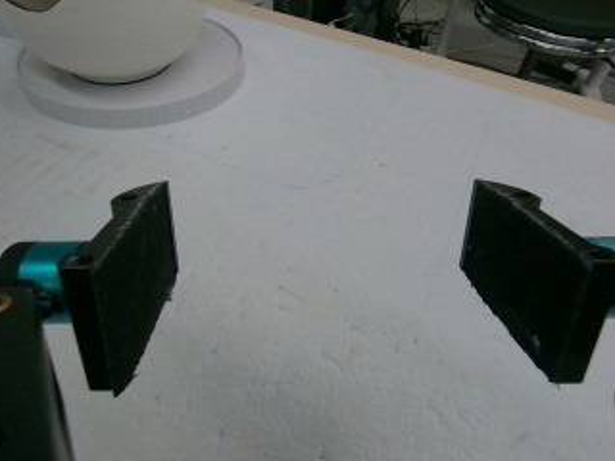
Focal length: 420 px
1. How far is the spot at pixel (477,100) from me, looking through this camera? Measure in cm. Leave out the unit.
33.0
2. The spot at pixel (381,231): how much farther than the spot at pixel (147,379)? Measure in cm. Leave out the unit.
6.5
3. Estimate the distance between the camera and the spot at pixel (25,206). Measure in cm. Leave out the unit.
21.7
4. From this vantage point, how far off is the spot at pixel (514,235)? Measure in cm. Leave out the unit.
9.3
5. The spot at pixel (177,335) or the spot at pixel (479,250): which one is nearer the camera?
spot at pixel (479,250)
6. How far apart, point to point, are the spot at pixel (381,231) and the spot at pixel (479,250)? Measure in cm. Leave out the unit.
12.2
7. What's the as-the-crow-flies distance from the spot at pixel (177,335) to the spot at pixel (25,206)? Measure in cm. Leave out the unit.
12.0
